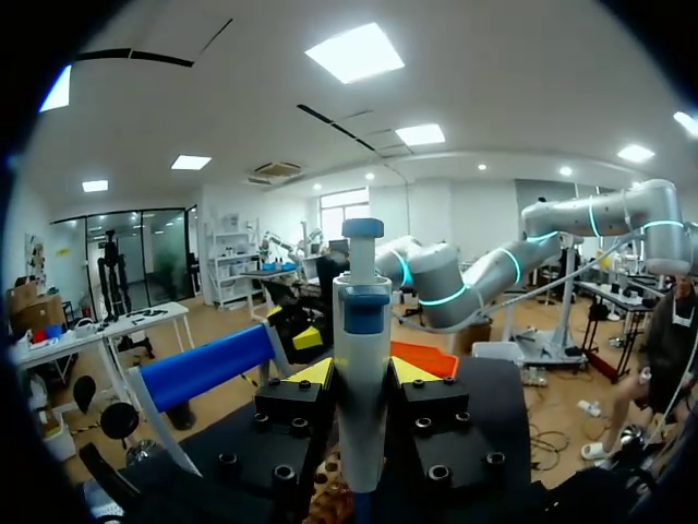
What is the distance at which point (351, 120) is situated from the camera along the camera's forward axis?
7.769 ft

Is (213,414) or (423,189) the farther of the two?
(423,189)

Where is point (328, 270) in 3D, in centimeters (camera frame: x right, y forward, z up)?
(-5.3, 39.8, 0.5)

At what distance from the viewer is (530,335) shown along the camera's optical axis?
6.372 ft

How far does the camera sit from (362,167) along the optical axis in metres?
4.012

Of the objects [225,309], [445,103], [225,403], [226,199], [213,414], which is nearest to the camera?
[213,414]

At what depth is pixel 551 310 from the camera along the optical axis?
288.1 centimetres

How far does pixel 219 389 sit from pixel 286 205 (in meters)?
5.189

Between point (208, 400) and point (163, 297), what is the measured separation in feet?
14.257

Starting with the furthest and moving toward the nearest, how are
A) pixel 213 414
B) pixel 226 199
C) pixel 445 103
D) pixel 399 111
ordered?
pixel 226 199 > pixel 399 111 > pixel 445 103 > pixel 213 414

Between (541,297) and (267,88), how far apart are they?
539.7cm

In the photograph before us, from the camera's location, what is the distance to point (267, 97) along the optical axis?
163.5cm

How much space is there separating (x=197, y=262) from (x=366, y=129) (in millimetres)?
5014

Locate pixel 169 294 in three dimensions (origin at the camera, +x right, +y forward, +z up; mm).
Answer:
(-4590, 4182, -508)

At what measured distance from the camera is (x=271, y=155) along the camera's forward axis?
3196 mm

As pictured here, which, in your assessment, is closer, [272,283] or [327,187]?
[272,283]

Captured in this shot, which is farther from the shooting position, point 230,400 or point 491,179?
point 491,179

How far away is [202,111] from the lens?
1.508m

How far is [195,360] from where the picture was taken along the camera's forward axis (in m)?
0.277

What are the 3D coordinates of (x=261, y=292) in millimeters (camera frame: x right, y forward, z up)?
(-2121, 4668, -407)

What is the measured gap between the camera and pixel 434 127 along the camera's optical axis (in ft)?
8.047

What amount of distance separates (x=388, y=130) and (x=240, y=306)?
3973 mm

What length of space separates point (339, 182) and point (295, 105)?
131.93 inches
